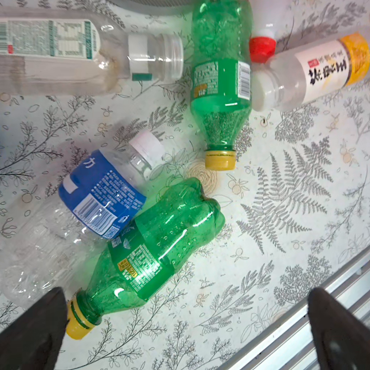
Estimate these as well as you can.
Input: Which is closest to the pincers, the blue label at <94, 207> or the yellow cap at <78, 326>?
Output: the blue label
